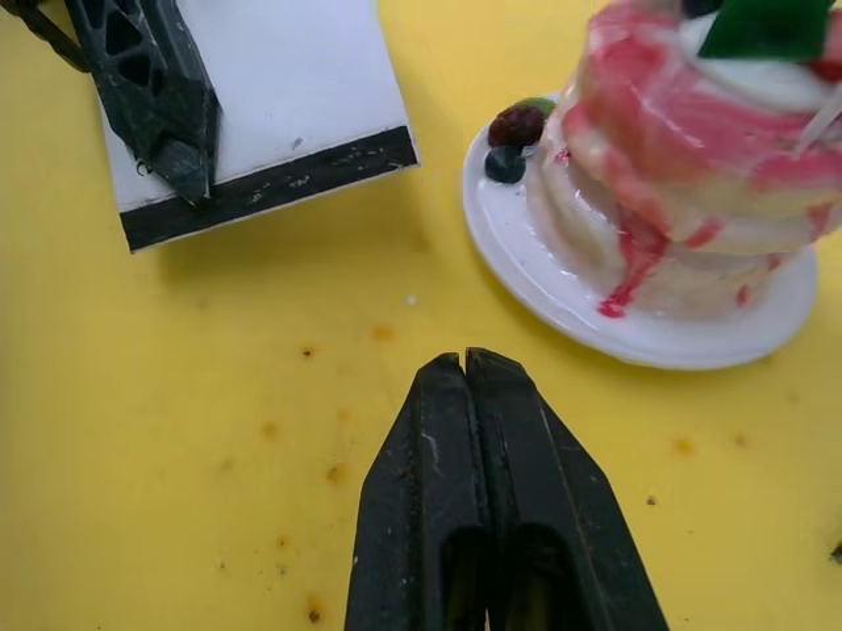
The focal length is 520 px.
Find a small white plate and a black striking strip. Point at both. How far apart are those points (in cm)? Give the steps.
Small white plate: pixel (641, 338), depth ≈ 15.6 cm
Black striking strip: pixel (387, 151), depth ≈ 14.6 cm
Gap in the image plane ≈ 9.3 cm
Depth gap = 15.6 − 14.6 = 1.0 cm
Total distance = √(gap in the image plane² + depth gap²) = √(9.3² + 1.0²) = 9.4 cm
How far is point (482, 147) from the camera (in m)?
0.188
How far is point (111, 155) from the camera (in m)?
0.143
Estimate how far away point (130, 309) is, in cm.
15.6
